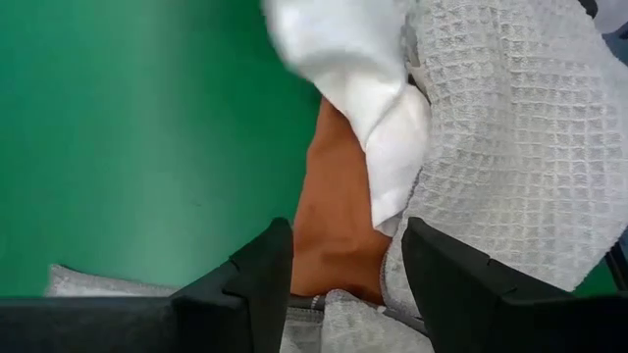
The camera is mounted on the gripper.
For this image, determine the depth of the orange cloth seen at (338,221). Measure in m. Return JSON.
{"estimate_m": 0.180}

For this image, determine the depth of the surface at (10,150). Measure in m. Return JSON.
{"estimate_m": 0.188}

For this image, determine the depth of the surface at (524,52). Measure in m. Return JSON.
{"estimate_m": 0.157}

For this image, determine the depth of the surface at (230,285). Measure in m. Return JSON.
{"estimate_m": 0.062}

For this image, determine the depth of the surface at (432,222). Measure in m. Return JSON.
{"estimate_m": 0.158}

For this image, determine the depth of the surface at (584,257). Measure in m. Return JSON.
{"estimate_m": 0.144}

